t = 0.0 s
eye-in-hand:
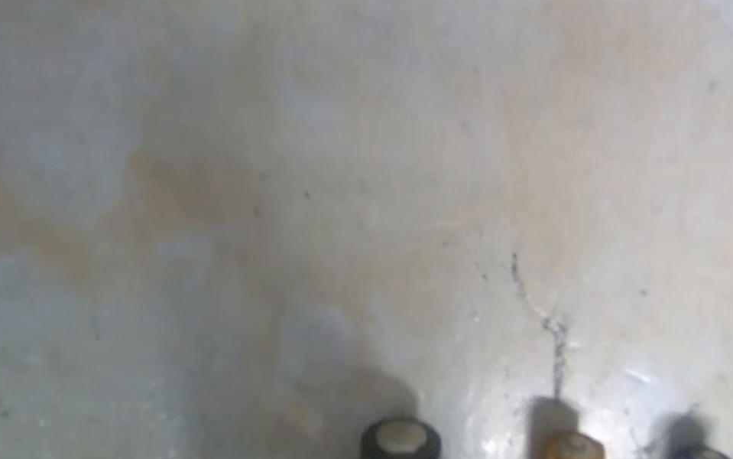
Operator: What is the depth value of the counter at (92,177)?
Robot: 3.3 in.
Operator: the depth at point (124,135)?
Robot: 3.2 in.
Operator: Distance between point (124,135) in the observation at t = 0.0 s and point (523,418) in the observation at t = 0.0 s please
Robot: 3.2 in.
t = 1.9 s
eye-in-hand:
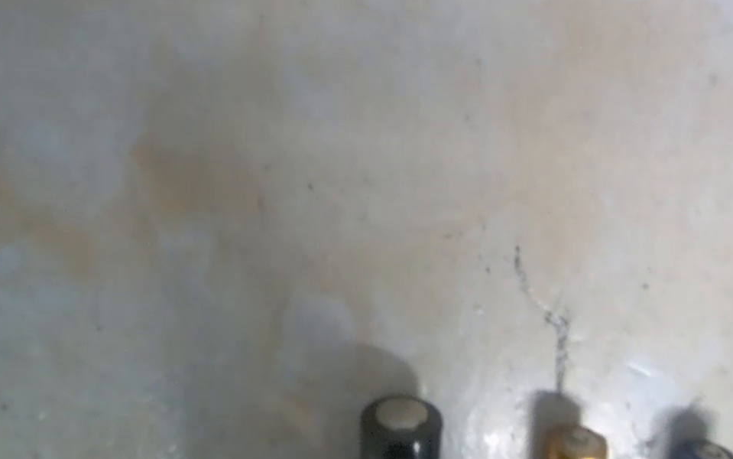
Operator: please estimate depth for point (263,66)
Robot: 3.2 in.
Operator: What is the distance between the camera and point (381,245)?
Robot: 3.4 in.
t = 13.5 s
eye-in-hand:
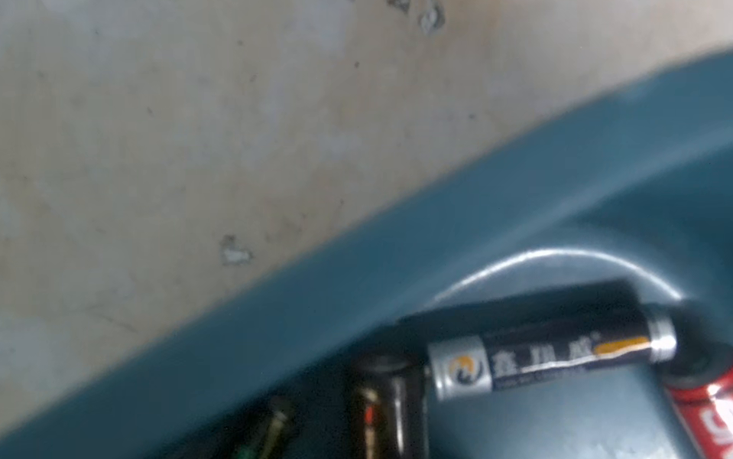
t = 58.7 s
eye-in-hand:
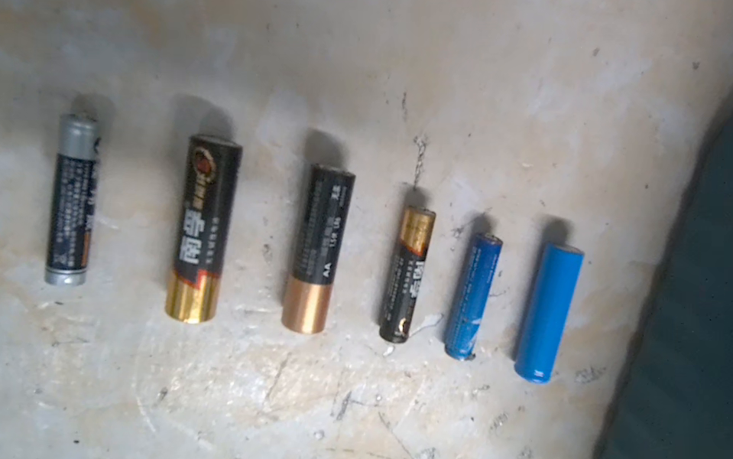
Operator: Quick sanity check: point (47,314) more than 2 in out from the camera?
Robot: Yes.
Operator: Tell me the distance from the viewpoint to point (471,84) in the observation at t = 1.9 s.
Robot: 3.2 in.
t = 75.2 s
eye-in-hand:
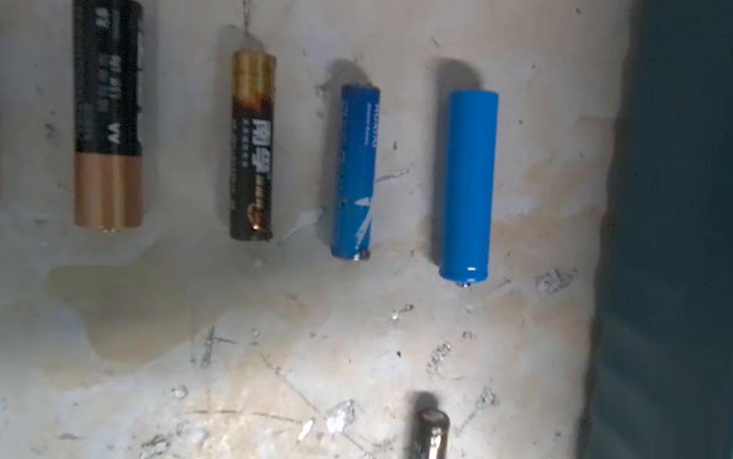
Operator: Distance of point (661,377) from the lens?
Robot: 4.8 in.
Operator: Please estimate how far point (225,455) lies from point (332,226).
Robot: 2.6 in.
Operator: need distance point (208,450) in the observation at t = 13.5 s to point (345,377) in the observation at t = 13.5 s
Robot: 1.3 in.
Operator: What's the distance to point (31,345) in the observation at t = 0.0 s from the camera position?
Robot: 3.5 in.
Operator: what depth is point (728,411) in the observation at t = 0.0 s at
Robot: 3.7 in.
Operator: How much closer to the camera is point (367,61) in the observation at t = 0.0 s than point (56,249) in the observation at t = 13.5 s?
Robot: 0.8 in.
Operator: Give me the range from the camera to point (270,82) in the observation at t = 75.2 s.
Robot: 5.0 in.
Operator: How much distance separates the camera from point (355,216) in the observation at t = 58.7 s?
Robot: 6.6 in.
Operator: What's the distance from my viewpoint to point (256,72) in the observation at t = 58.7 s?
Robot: 5.9 in.
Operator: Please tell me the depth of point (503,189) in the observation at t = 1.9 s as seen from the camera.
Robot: 3.3 in.
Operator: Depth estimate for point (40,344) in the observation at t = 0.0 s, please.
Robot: 3.5 in.
